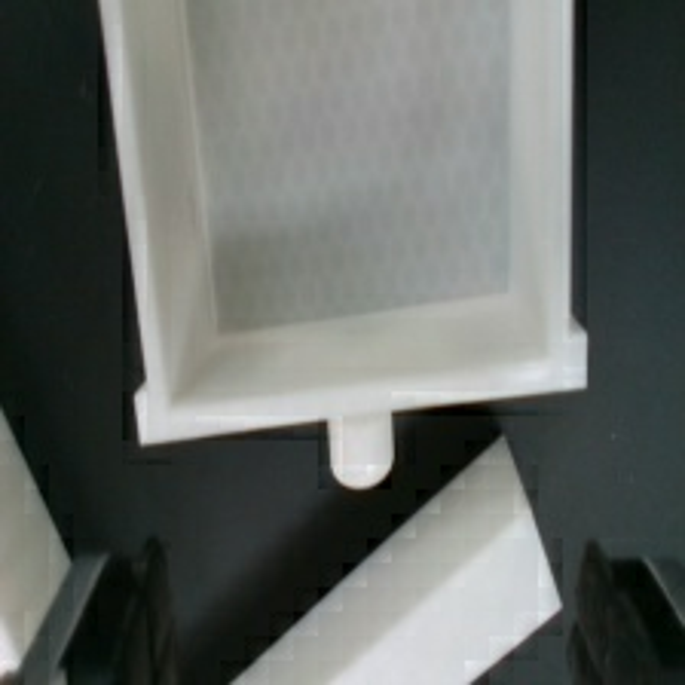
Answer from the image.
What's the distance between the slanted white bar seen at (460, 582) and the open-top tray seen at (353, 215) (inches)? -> About 2.8 in apart.
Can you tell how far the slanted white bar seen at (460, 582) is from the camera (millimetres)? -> Roughly 140 mm.
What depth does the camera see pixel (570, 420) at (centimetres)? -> Roughly 16.1 cm from the viewpoint.
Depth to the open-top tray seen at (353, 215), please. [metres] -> About 0.155 m.
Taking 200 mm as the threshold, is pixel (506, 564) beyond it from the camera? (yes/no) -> No.
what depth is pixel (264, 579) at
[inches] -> Pixel (264, 579) sits about 7.0 in away.
